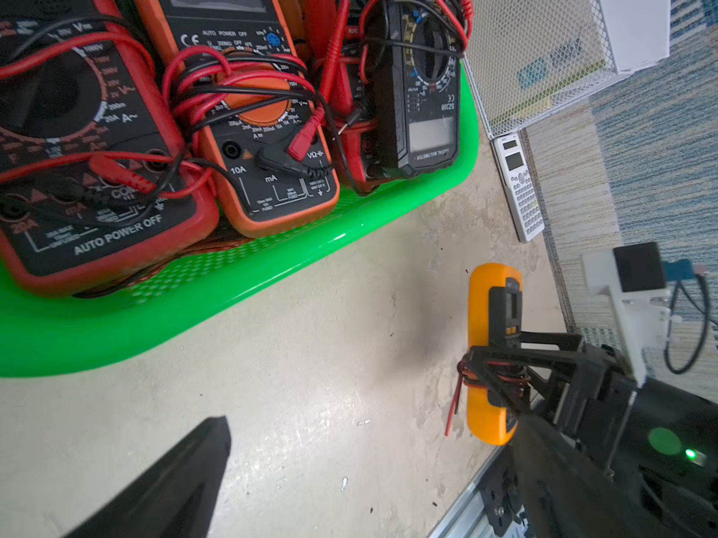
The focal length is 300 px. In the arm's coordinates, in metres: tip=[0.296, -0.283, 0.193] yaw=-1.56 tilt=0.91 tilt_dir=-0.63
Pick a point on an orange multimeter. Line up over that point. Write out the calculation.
Orange multimeter: pixel (272, 200)
Going straight down, the gripper lands at: (236, 374)
Error right in the image ≈ -0.009 m, ignoring height (the point only appears right of the landing spot because of the viewpoint)
Error up in the image ≈ 0.101 m
Image right, in the arm's axes = (cos(yaw), sin(yaw)) = (cos(-1.56), sin(-1.56)) = (0.011, -1.000)
Image up, in the arm's axes = (-sin(yaw), cos(yaw)) = (1.000, 0.011)
Move = error right × image right + error up × image up = -0.009 × (0.011, -1.000) + 0.101 × (1.000, 0.011) = (0.101, 0.010) m
Goal = tip + move = (0.296, -0.283) + (0.101, 0.010) = (0.397, -0.273) m
Distance to move = √(0.101² + 0.010²) = 0.101 m
Already lined up (within 0.02 m)? 0.101 ≥ 0.02, so no
